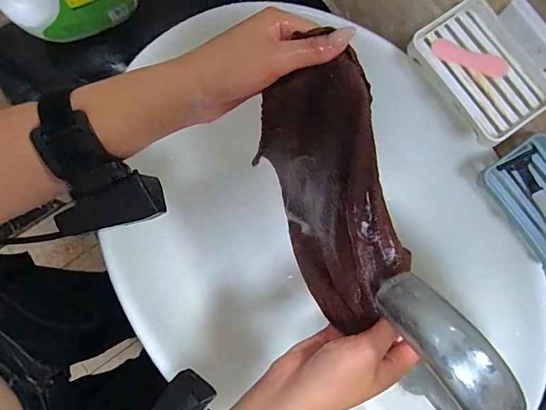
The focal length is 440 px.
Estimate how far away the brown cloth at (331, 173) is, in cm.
39.7
